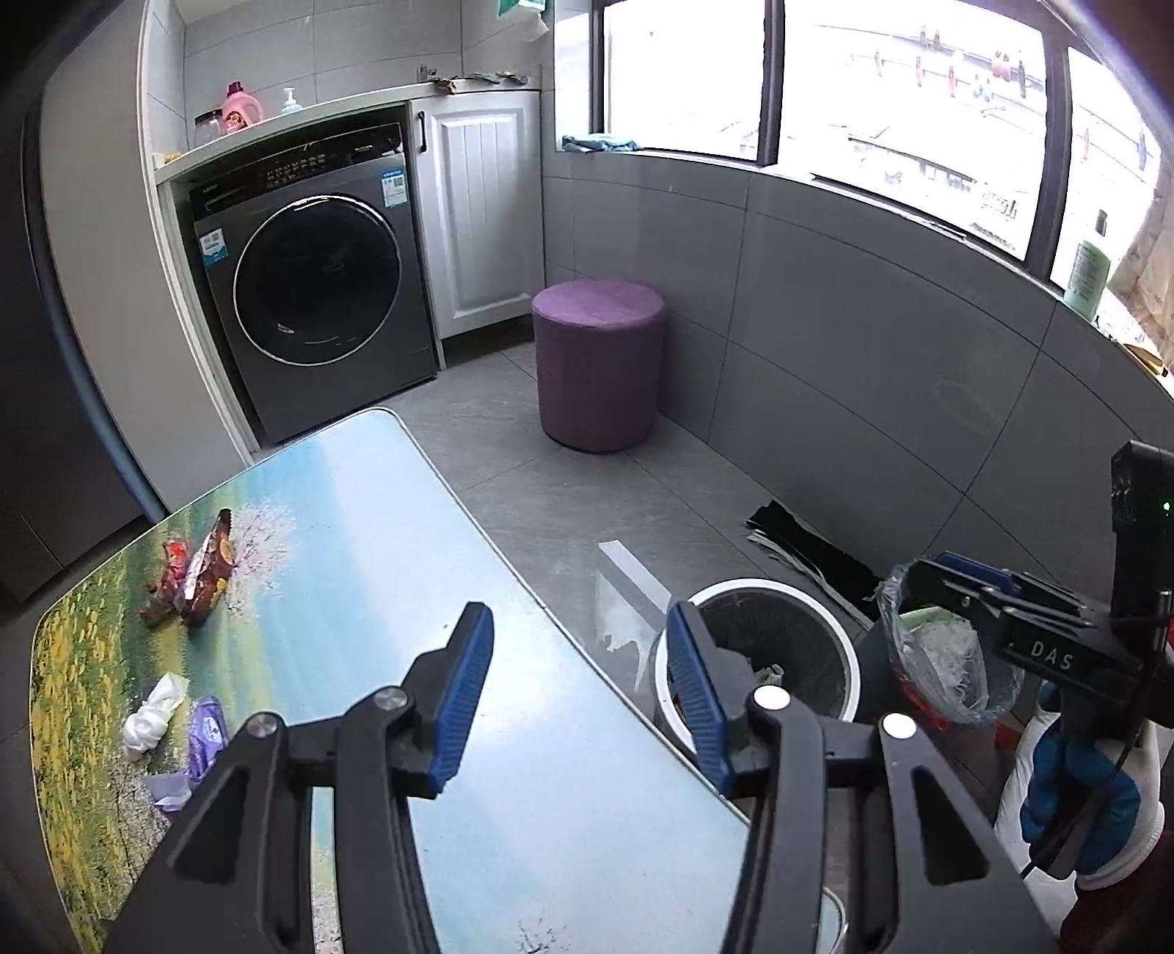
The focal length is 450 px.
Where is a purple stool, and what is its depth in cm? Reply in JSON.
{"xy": [596, 332], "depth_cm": 87.4}
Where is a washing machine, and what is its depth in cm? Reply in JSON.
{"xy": [303, 233], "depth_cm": 84.1}
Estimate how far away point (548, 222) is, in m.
1.251
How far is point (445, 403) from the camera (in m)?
1.276
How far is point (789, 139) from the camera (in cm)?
66.3
